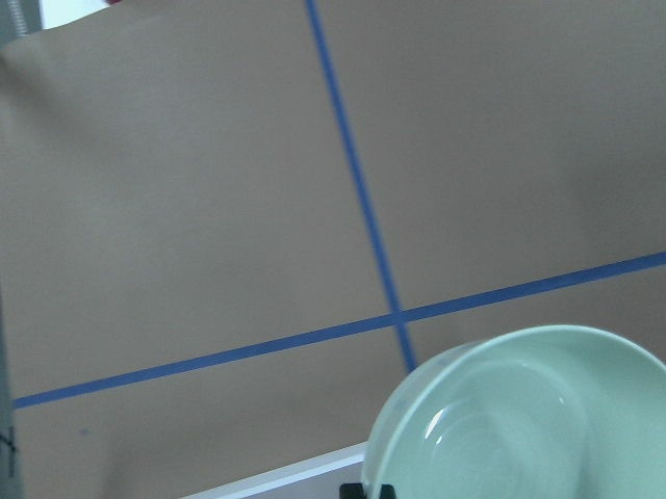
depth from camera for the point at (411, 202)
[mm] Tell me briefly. Approximately 421 mm.
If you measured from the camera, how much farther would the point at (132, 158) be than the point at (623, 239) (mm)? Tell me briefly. 121 mm, approximately.
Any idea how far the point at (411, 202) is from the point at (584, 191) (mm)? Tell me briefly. About 137 mm, straight-line.
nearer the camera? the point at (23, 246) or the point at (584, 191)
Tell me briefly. I'd say the point at (584, 191).
